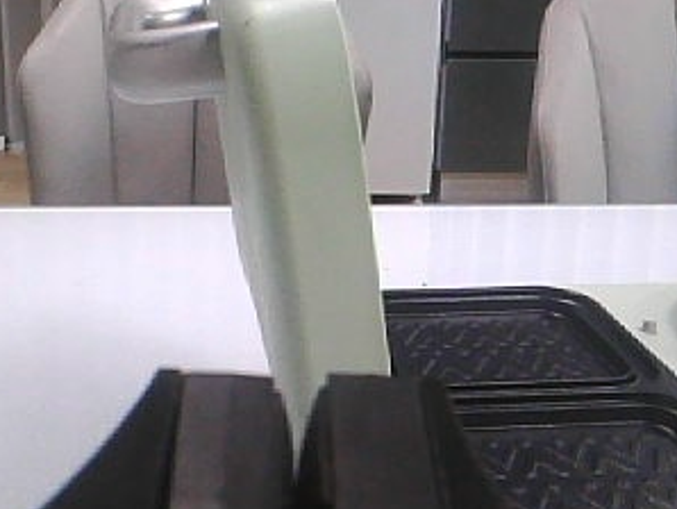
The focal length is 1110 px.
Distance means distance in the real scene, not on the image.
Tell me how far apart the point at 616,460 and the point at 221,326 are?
1.026 ft

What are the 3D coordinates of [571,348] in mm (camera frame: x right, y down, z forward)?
(114, 46, 553)

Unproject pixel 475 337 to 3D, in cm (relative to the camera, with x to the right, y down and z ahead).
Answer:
(6.9, 4.1, 56.2)

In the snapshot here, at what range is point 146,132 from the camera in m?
1.63

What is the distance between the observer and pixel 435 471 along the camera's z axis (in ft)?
0.32

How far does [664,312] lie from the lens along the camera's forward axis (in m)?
0.59

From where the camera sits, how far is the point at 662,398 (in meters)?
0.50

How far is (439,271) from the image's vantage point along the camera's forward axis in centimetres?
81.0

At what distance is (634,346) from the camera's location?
0.54 m

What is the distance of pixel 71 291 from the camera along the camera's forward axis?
2.471ft

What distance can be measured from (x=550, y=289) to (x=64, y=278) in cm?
34.8

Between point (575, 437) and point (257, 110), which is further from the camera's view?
point (575, 437)

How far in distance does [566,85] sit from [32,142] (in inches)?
28.55

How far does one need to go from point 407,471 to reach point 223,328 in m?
0.61

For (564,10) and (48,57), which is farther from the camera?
(48,57)

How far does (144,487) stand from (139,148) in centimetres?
157.0

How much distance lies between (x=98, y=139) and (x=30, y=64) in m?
0.14

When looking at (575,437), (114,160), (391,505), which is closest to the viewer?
(391,505)

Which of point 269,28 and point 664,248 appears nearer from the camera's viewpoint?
point 269,28

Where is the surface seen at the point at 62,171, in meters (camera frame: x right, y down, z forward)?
(-0.388, -0.116, 1.549)

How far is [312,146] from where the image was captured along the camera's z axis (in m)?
0.31

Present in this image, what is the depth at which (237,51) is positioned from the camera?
0.31m

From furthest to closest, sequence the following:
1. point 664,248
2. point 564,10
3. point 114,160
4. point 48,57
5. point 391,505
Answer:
point 114,160, point 48,57, point 564,10, point 664,248, point 391,505
